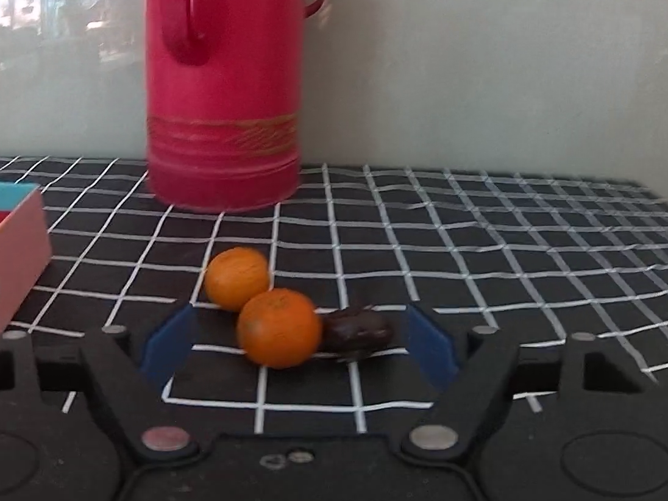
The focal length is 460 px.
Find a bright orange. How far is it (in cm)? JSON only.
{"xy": [280, 327], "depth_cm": 20.3}
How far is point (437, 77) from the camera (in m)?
0.474
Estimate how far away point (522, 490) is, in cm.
4.3
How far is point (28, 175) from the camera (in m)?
0.415
